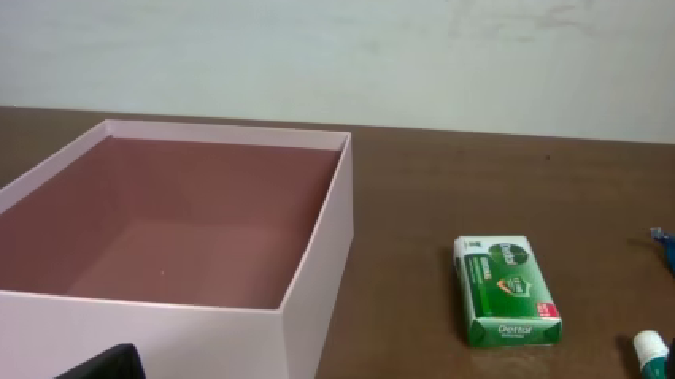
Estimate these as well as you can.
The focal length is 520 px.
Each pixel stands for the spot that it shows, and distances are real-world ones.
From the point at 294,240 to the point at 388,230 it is 7.8 cm.
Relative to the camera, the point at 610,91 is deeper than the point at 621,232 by 13.6 cm.
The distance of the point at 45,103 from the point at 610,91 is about 70.8 cm.
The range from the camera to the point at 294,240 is 42.6 cm.
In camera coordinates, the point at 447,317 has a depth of 34.2 cm.
